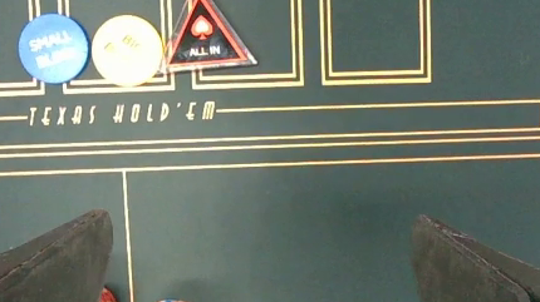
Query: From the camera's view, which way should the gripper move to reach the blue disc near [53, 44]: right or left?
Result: left
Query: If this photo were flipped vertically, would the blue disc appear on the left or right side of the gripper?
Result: left
